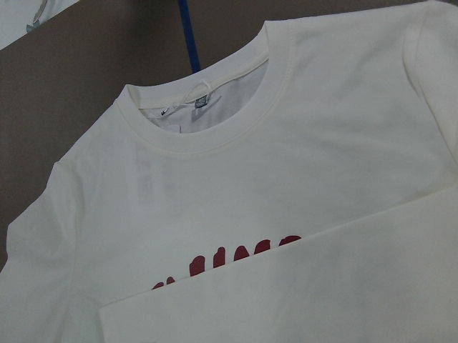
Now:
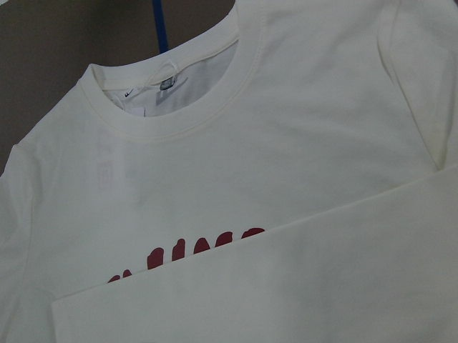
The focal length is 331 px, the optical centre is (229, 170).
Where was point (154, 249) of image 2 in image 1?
[196, 257]
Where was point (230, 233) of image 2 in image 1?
[268, 241]
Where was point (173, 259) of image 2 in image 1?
[214, 266]
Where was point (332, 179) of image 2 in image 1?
[364, 189]
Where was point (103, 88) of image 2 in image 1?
[139, 107]
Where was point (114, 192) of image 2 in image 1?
[155, 204]
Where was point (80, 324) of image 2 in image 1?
[127, 329]
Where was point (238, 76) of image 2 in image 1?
[269, 94]
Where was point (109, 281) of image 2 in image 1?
[154, 287]
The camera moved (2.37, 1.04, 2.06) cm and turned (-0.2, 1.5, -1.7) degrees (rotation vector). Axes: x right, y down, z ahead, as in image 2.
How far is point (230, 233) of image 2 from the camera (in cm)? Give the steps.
In image 1: (268, 241)
Lens distortion: small
Corrected for the turn = (268, 241) rotated by (0.2, -1.5, 1.7) degrees = (257, 241)
Shift in x = 257 - 230 = 27 px
Pixels from centre = 257 - 229 = 28 px
Depth = (focal length * move right - pixels from centre * move ahead) / shift = (331 * 2.37 - 28 * 2.06) / 27 = (784.47 - 57.68) / 27 = 726.79 / 27 = 26.9 cm
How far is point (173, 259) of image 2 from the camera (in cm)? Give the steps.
In image 1: (214, 266)
Lens distortion: small
Corrected for the turn = (214, 266) rotated by (0.2, -1.5, 1.7) degrees = (202, 264)
Shift in x = 202 - 173 = 29 px
Pixels from centre = 202 - 229 = -27 px
Depth = (focal length * move right - pixels from centre * move ahead) / shift = (331 * 2.37 - (-27) * 2.06) / 29 = (784.47 - (-55.62)) / 29 = 840.09 / 29 = 29.0 cm
